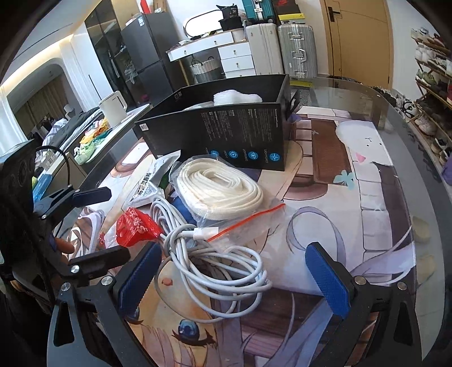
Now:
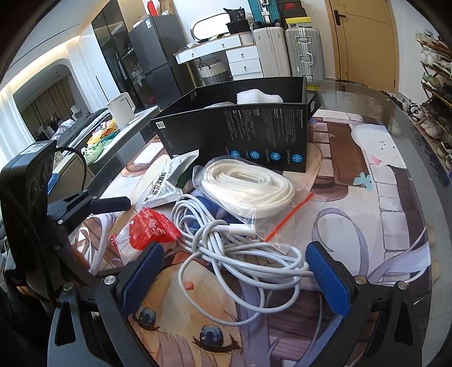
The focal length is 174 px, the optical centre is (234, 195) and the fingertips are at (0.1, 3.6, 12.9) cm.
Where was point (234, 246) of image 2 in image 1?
[203, 248]
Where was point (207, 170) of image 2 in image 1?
[182, 170]
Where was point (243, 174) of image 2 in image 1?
[217, 174]
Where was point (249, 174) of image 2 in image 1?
[222, 175]
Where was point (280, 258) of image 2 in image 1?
[244, 260]
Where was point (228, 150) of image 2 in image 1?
[208, 150]
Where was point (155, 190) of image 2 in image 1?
[140, 190]
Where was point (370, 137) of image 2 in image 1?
[356, 133]
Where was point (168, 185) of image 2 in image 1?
[151, 185]
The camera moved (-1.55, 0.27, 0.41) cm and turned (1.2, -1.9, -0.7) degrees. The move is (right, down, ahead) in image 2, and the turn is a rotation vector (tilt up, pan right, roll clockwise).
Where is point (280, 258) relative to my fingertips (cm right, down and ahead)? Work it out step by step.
Match in image 1: (244, 260)
Lens distortion: too large to triangulate
Depth by eye ≈ 11.0 cm
Right of the camera ≈ 3.1 cm
Down from the camera ≈ 4.3 cm
Offset = (right, down, depth) − fingertips = (3.1, 4.3, 11.0) − (0.1, 3.6, 12.9) = (3.0, 0.7, -1.9) cm
Between the fingers? maybe
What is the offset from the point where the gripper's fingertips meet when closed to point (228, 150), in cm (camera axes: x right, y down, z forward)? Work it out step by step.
Match in image 1: (208, 150)
Lens distortion: too large to triangulate
Depth by eye ≈ 18.0 cm
Right of the camera = (x − centre x) × depth / focal length = (228 − 234) × 18.0 / 174 = -0.6 cm
Down from the camera = (y − centre y) × depth / focal length = (150 − 195) × 18.0 / 174 = -4.7 cm
Offset = (right, down, depth) − fingertips = (-0.6, -4.7, 18.0) − (0.1, 3.6, 12.9) = (-0.7, -8.3, 5.1) cm
Between the fingers? no
